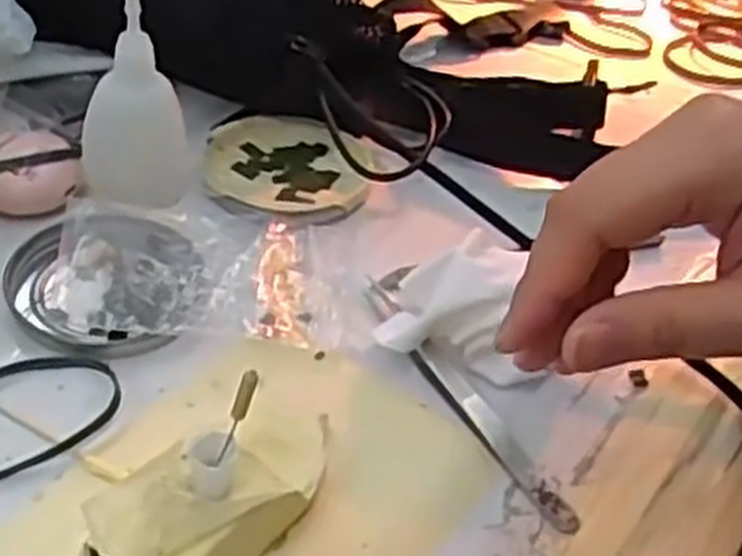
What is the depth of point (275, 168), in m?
0.474
